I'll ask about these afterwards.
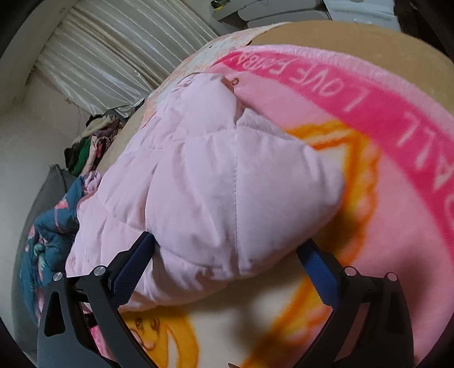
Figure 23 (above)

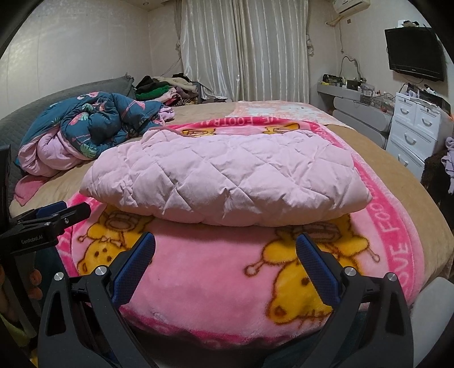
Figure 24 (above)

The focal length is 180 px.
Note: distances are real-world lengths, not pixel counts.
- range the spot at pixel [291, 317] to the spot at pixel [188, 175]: 0.255 metres.
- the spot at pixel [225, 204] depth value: 0.250 metres.
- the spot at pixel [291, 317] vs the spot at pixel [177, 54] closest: The spot at pixel [291, 317].
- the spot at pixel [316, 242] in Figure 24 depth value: 0.241 metres.
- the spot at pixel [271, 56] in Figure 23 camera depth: 0.276 metres.
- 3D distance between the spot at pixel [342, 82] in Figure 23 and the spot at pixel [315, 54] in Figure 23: 0.108 metres.
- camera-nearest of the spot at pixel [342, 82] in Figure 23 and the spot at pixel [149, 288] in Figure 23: The spot at pixel [149, 288] in Figure 23.
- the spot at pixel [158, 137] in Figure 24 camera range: 0.447 metres.
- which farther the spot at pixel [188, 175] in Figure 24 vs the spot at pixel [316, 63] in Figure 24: The spot at pixel [316, 63] in Figure 24.
